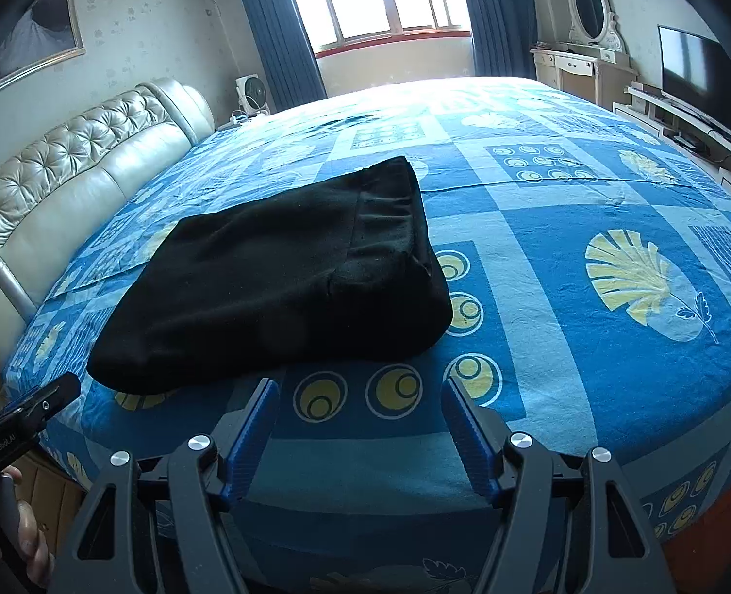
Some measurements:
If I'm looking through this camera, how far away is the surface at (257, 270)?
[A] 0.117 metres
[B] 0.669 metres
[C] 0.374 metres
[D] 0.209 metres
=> [D] 0.209 metres
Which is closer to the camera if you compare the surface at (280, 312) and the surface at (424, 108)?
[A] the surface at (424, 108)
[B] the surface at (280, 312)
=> [B] the surface at (280, 312)
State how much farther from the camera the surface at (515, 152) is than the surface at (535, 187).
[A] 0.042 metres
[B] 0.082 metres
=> [B] 0.082 metres
